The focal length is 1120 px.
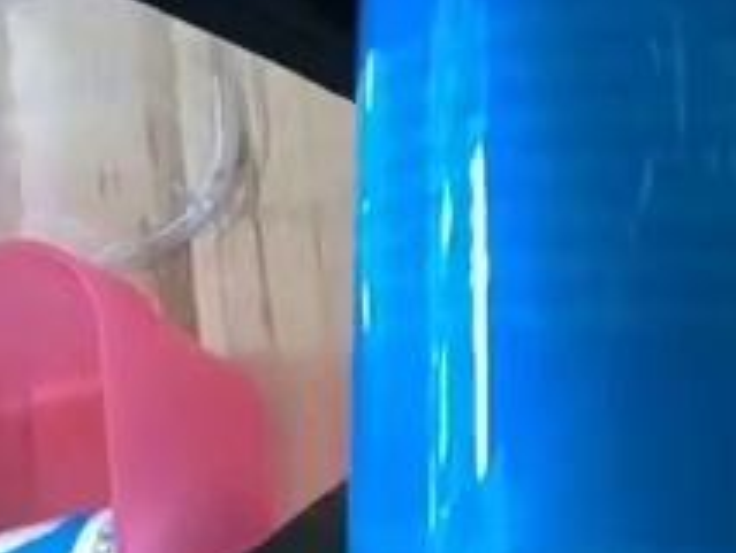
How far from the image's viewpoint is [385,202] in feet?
0.228

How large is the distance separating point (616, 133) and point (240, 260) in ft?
0.694

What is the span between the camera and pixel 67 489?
236mm

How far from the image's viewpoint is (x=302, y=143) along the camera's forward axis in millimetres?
273

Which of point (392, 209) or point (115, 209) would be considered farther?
point (115, 209)

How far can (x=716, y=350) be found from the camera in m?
0.058

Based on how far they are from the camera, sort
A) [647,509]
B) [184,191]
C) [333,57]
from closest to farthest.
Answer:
[647,509] → [333,57] → [184,191]

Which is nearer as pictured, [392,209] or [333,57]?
[392,209]

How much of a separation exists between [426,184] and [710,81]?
17mm

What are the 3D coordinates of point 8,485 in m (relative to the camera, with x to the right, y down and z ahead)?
(-0.071, 0.043, 0.240)

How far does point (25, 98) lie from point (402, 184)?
25.7 cm

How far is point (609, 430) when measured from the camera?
0.195 ft

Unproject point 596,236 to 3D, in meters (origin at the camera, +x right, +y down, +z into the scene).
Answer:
(0.013, -0.002, 0.061)

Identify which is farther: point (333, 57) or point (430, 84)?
point (333, 57)

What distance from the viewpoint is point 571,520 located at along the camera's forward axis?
2.35 inches

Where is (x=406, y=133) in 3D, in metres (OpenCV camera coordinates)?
(0.003, -0.009, 0.069)

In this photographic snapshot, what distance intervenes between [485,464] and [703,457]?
0.040 ft

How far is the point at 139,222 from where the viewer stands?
0.938ft

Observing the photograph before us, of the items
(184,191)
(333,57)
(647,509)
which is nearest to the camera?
(647,509)

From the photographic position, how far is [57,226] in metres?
0.294

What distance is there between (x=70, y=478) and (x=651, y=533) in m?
0.194

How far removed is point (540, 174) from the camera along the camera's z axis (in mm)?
62
